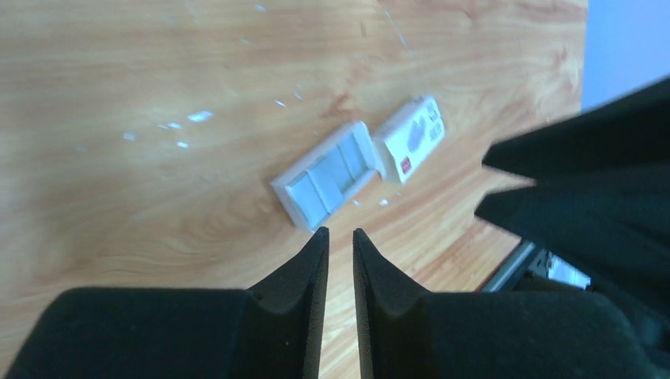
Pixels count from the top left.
estimated depth of the spot at pixel <395, 62> = 0.211 metres
the spot at pixel <636, 131> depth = 0.116 metres
3D dist the spot at pixel <395, 62> to the spot at pixel <591, 149> = 0.122 metres
depth reading for the spot at pixel <156, 268> = 0.131 metres
the spot at pixel <355, 49> z-depth = 0.187 metres
sensor-to-spot at pixel <591, 149> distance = 0.126 metres
the spot at pixel <343, 317> z distance from camera = 0.209 metres
